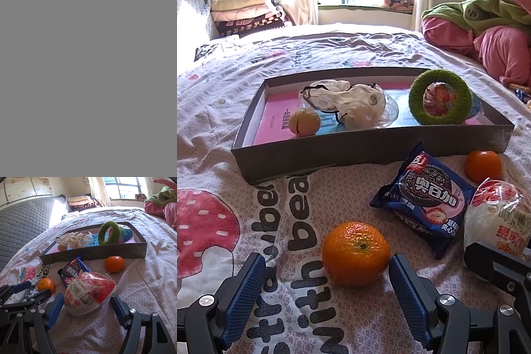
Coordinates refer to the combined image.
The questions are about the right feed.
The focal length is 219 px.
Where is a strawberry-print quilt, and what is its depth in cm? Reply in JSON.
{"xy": [192, 224], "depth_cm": 14.1}
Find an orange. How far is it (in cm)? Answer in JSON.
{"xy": [356, 254], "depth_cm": 11.0}
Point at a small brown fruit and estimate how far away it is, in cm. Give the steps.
Pixel: (304, 121)
Edges: (288, 122), (321, 122)
Span in the image = 321 - 288 = 33 px
True span ≈ 3.2 cm
Depth = focal length * true span / span in the image = 219 * 3.2 / 33 = 21.2 cm
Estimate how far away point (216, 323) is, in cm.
6.3
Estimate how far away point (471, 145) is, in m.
0.18
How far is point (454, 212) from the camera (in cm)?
13.2
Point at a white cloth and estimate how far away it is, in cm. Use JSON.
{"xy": [353, 101], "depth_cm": 16.9}
